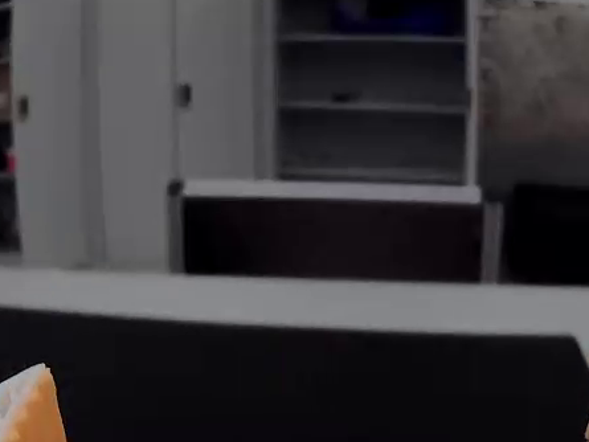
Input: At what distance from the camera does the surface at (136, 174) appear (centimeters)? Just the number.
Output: 377.2
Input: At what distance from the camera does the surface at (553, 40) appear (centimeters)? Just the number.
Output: 365.9
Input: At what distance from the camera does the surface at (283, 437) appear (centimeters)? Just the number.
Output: 62.8
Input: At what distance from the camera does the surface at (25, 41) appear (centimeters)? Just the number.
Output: 334.8
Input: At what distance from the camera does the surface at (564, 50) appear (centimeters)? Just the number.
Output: 365.8
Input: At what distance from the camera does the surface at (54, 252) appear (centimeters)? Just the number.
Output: 370.0
